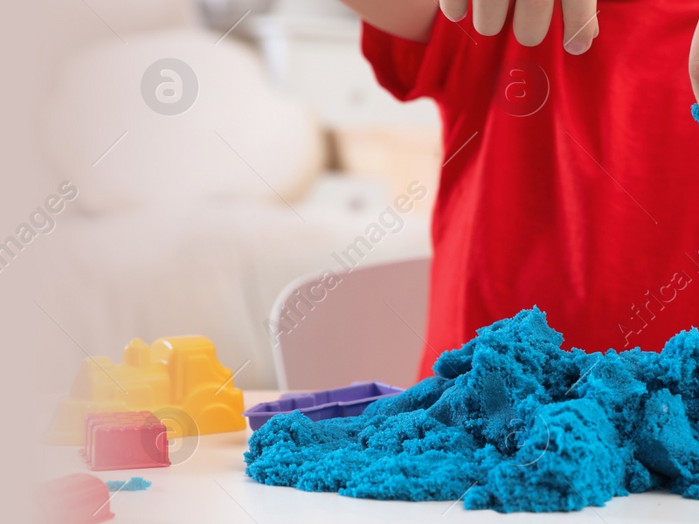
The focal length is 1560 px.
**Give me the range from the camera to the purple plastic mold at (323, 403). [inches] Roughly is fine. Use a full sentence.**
The distance between the lens and the purple plastic mold at (323, 403) is 34 inches.

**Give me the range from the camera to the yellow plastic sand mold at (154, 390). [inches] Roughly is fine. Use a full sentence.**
The distance between the lens and the yellow plastic sand mold at (154, 390) is 34 inches.

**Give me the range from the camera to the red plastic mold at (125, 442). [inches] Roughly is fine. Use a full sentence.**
The distance between the lens and the red plastic mold at (125, 442) is 30 inches.

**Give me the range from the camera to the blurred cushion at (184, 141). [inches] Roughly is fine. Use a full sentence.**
The distance between the lens and the blurred cushion at (184, 141) is 94 inches.

